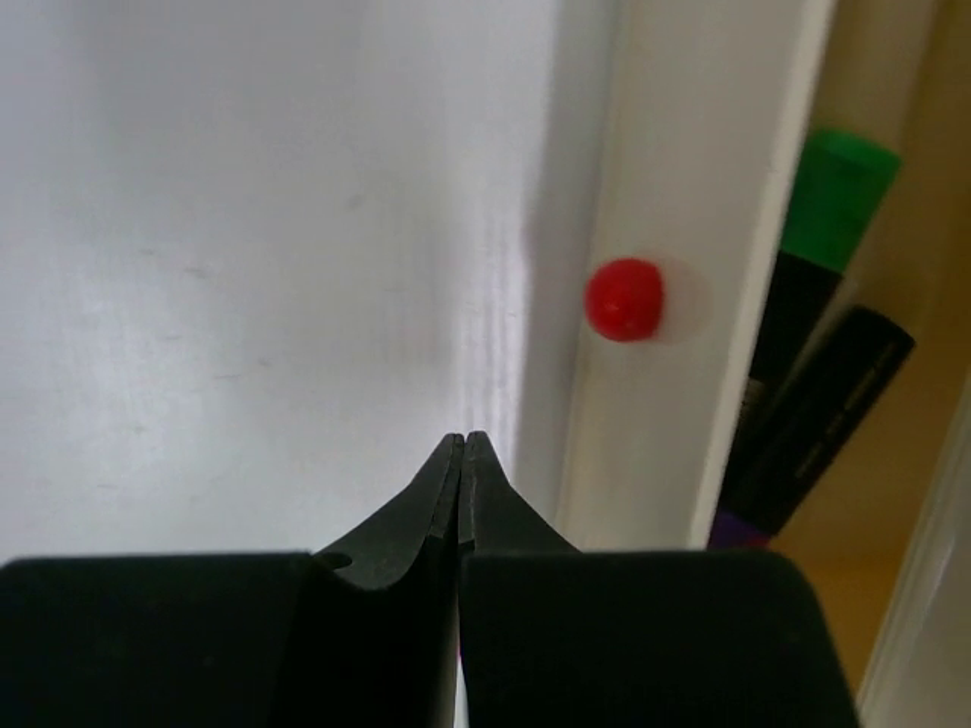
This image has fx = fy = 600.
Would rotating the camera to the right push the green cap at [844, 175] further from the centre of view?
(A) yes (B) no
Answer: B
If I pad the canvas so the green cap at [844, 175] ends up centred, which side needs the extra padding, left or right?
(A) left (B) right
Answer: B
